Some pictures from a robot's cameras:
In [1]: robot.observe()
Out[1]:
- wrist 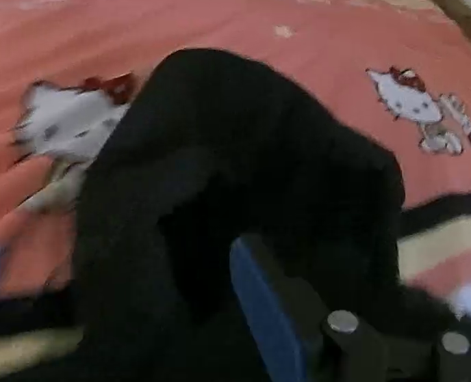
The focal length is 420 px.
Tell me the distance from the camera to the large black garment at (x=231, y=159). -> 34.9 cm.
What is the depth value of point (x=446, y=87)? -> 74.6 cm.
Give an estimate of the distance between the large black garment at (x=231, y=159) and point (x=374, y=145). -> 16.6 cm.
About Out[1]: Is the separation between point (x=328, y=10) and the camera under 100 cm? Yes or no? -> Yes.
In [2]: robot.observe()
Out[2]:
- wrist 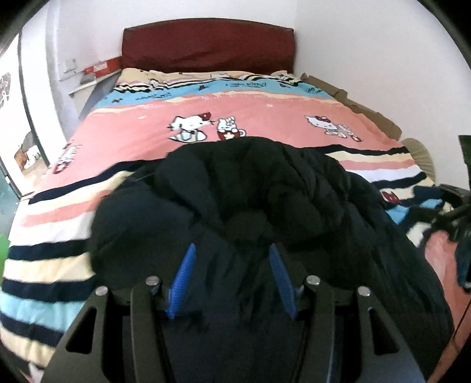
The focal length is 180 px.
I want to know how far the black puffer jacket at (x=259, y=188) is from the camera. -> 24.7 cm.
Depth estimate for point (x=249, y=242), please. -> 19.3 cm.
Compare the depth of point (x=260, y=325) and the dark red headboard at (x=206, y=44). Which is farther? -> The dark red headboard at (x=206, y=44).
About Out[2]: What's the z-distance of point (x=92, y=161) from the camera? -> 37.1 cm.
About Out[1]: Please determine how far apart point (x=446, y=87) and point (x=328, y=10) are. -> 28.5 cm.
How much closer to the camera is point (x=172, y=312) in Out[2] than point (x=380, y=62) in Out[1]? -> 65.9 cm.
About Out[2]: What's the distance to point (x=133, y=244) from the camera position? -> 18.0 cm.
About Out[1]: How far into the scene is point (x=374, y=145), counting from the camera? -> 41.9 cm.
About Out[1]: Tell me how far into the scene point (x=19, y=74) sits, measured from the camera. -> 42.4 cm.
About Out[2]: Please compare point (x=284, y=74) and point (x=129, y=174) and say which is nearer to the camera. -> Point (x=129, y=174).
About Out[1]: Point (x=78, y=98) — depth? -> 42.7 cm.
